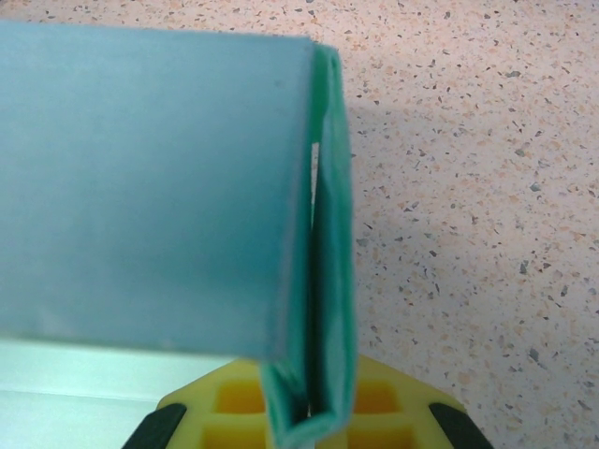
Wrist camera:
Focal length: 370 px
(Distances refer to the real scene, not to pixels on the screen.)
Euclidean distance the spot at pixel (351,40) to the spot at pixel (119,215)	0.149 m
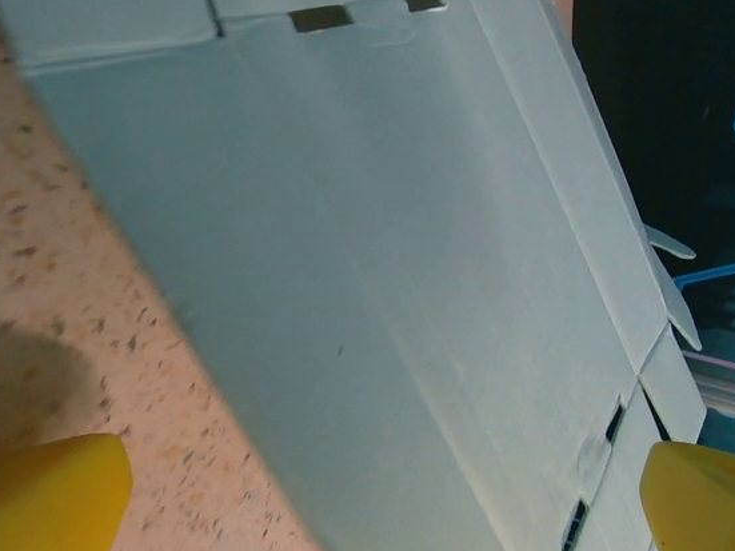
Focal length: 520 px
Euclidean distance the spot at pixel (663,78) to the spot at pixel (104,72)	0.481 m
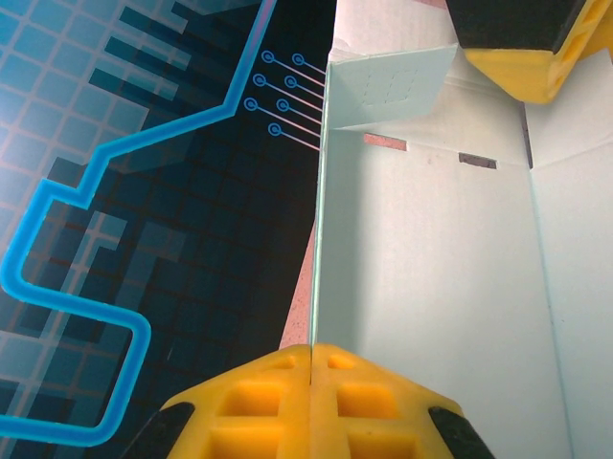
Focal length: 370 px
Euclidean distance the spot at pixel (42,113) to the spot at pixel (251,281)	0.283 m
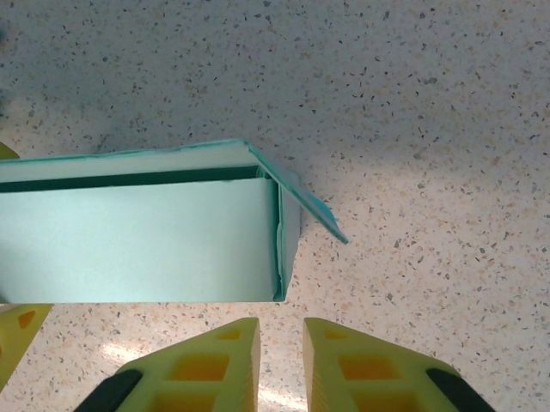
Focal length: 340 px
Euclidean distance the spot at pixel (339,98) to the spot at pixel (155,23)	0.126 m
